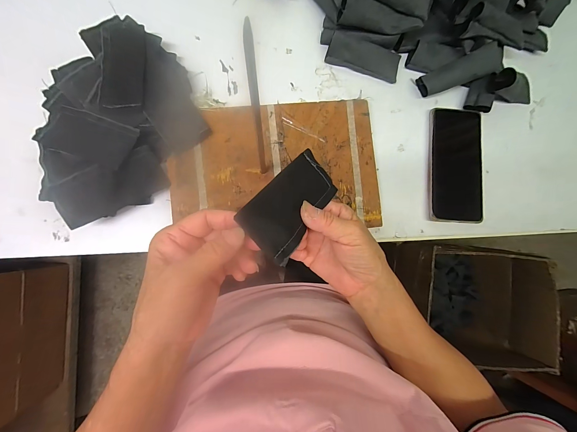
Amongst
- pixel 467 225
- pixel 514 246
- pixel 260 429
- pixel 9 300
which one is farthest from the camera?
pixel 514 246

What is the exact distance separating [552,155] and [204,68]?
0.518 m

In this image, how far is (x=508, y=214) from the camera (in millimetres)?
374

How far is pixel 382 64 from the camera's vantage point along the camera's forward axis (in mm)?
367

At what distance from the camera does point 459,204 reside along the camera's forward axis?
16.06 inches

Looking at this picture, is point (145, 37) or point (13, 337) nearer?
point (145, 37)

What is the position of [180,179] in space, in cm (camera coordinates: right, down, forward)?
(-13.7, -4.6, 33.2)

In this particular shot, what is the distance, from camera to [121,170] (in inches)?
11.89

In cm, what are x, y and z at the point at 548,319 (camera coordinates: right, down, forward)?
(66.8, 26.6, 67.2)

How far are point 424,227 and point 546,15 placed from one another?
1.236 ft

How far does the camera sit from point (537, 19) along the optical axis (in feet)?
1.251

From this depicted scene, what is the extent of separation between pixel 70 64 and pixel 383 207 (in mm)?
457

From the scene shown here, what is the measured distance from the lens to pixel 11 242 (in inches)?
12.53

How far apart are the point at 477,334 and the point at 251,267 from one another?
1.015 meters

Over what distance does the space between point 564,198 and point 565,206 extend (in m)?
0.012

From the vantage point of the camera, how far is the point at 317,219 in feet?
0.757

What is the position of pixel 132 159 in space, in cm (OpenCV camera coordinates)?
(-18.3, -6.7, 30.8)

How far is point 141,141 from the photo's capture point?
31.4 centimetres

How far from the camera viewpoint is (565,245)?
3.379 ft

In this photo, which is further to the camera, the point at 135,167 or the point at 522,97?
the point at 522,97

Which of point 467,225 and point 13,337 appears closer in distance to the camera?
point 467,225

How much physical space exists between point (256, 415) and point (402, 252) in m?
0.682

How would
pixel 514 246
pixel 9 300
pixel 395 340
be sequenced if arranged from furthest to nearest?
1. pixel 514 246
2. pixel 9 300
3. pixel 395 340
